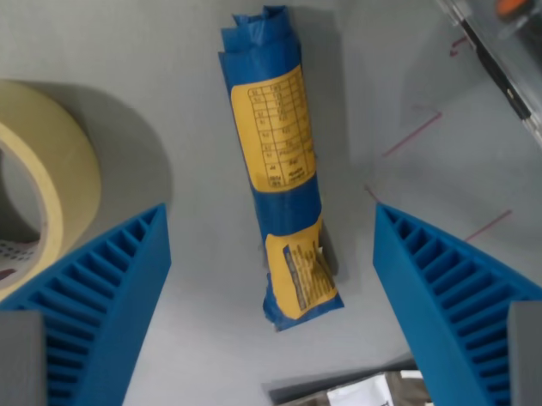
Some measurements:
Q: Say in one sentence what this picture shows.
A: A gripper with blue fingers is positioned around a blue wrapped package with yellow labels on a grey surface.
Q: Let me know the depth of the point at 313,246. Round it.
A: 0.25 meters.
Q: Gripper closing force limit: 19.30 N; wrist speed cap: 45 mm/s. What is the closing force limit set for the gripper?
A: 19.30 N
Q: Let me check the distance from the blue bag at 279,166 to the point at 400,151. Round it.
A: 0.07 meters.
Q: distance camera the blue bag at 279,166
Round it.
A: 0.23 meters.
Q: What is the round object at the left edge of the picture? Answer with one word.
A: Tape
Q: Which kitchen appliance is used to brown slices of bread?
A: A toaster
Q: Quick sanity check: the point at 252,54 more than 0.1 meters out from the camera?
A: Yes.
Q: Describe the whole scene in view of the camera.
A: A blue rolled-up package with yellow labels lies on a grey surface between two blue ribbed gripper fingers. A roll of pale yellow tape sits at the left, and a clear object with a black part is at the top right. There are a few red marks on the surface, and a partly visible dark item with a white patch at the bottom.
